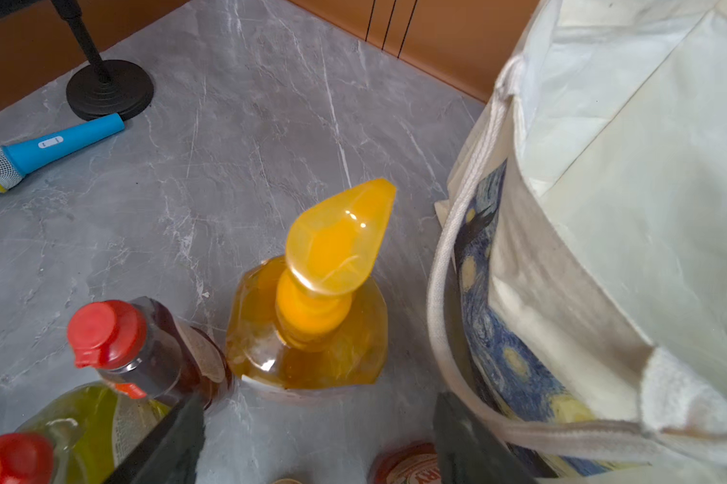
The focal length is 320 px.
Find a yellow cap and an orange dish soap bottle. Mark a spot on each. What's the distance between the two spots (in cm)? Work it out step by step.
Yellow cap: at (337, 232), depth ≈ 11.2 cm
Orange dish soap bottle: at (308, 319), depth ≈ 13.8 cm
Gap in the image plane ≈ 3.6 cm
Depth gap = 13.8 - 11.2 = 2.6 cm
Distance = √(gap in the image plane² + depth gap²) = √(3.6² + 2.6²) = 4.4 cm
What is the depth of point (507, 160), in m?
0.18
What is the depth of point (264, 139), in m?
0.48
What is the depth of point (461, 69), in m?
0.58
